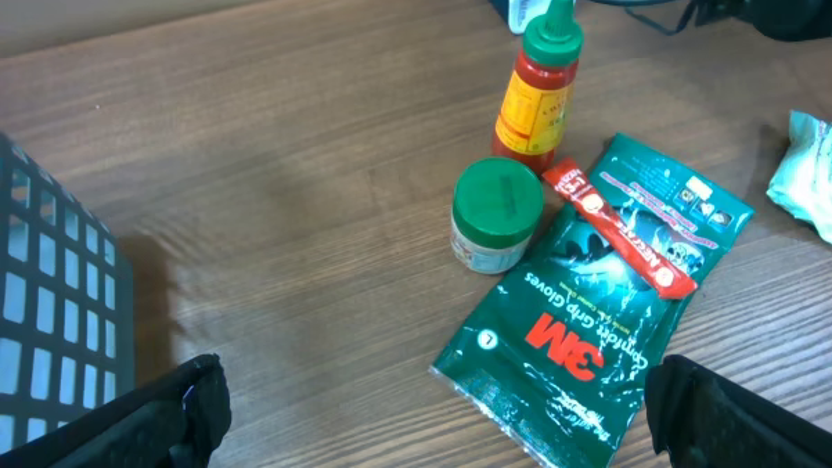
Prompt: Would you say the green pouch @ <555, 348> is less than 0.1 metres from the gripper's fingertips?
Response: nope

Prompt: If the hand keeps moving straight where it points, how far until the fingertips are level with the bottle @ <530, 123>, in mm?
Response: Approximately 284 millimetres.

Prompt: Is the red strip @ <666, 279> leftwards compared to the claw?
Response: nope

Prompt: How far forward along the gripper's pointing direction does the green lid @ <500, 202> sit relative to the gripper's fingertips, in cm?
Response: Looks like 22.6 centimetres.

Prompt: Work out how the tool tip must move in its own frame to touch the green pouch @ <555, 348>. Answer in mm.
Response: Shift 86 millimetres to the right, 168 millimetres down and 196 millimetres forward.

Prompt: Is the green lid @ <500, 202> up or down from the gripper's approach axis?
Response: In the tool frame, pointing straight at the green lid @ <500, 202> requires the gripper to move down.

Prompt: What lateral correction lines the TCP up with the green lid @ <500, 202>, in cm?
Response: Probably 4.1 centimetres to the right.

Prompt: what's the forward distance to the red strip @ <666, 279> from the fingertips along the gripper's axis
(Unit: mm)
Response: Something like 240 millimetres.

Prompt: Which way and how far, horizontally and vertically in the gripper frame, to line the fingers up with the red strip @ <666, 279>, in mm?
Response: The sideways and vertical offset from the gripper's axis to the red strip @ <666, 279> is 184 millimetres to the right and 134 millimetres down.

